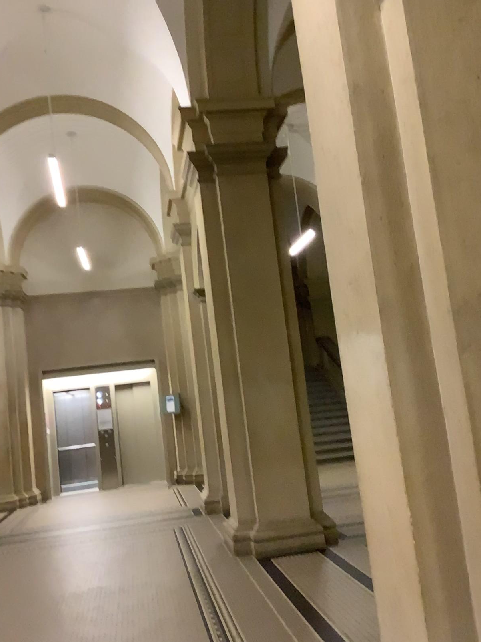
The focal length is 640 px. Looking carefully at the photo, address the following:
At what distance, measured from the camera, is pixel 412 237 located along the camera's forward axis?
7.99ft

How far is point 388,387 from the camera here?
8.03 feet

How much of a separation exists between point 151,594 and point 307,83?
392 cm

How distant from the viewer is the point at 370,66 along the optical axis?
253 centimetres

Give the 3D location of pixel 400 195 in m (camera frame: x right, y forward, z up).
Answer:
(0.62, 2.47, 0.48)

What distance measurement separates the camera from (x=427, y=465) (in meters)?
2.32

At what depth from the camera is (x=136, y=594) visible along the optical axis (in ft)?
16.3

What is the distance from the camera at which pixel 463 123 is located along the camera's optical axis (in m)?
2.35

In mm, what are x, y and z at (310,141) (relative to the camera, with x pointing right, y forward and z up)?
(314, 2856, 803)

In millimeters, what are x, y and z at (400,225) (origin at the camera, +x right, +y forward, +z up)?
(613, 2453, 366)

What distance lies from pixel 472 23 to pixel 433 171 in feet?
2.02

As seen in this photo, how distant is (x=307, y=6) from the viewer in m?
2.73

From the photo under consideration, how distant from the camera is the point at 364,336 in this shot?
2.51m

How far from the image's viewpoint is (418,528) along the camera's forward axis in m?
2.32

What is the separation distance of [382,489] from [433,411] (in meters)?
0.44
